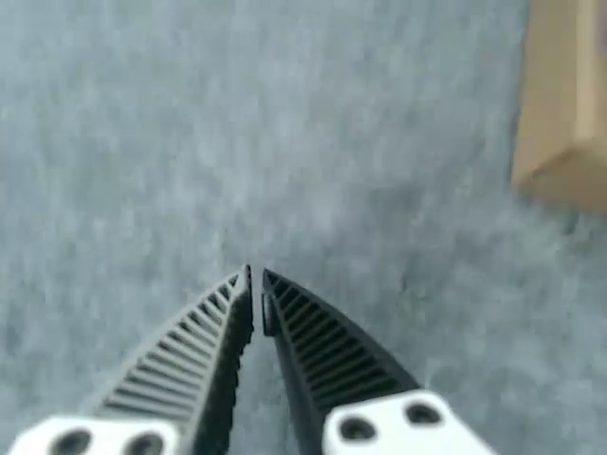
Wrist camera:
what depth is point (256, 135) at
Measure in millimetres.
162 millimetres
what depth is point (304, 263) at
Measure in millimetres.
154 millimetres
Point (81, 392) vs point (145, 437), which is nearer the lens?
point (145, 437)
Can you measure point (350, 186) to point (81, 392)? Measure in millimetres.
116 millimetres
